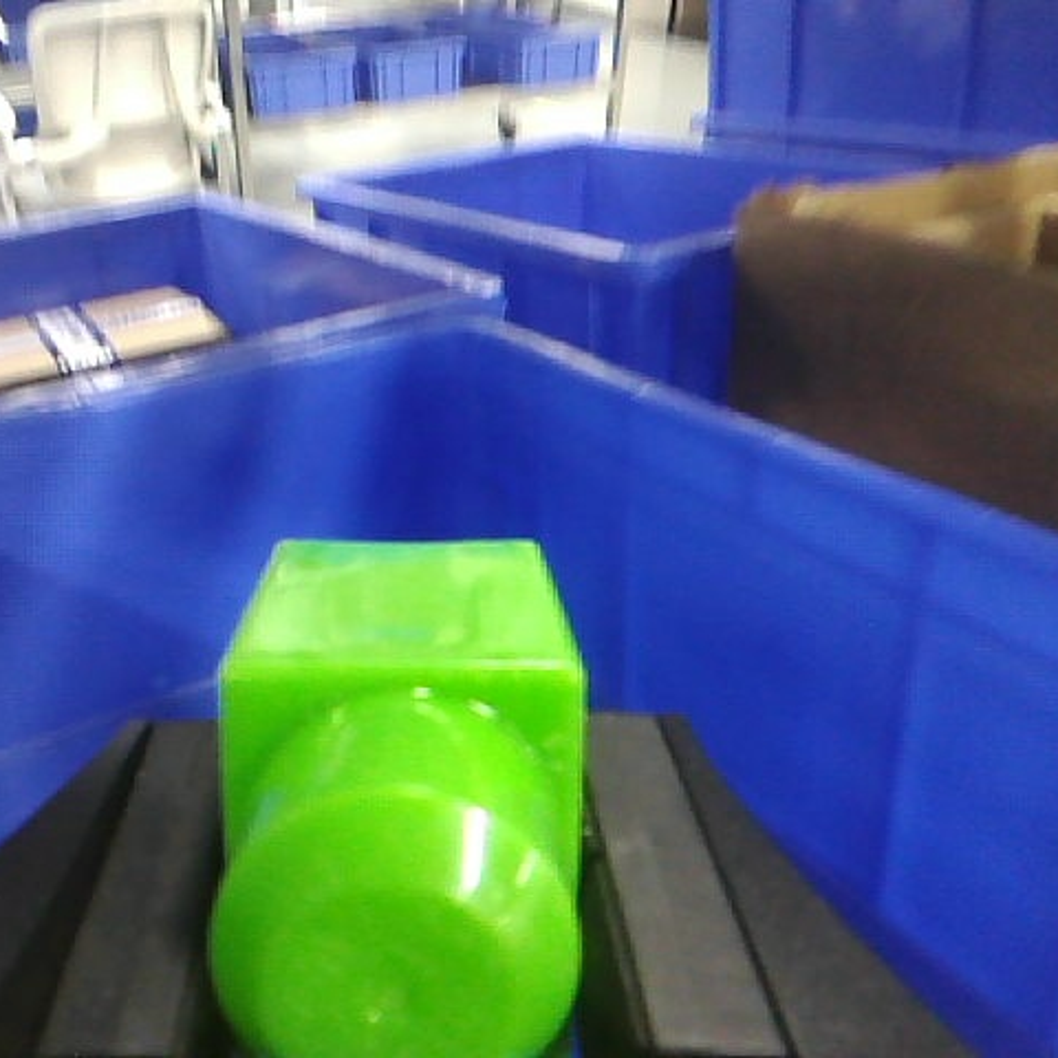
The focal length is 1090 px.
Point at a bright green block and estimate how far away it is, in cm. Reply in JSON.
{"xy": [400, 730], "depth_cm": 8.9}
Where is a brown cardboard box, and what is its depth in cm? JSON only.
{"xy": [937, 333], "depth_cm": 52.2}
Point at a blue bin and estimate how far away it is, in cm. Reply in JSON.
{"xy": [36, 598], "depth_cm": 48.7}
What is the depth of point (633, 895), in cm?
8.3
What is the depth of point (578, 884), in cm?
8.8
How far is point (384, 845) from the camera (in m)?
0.080
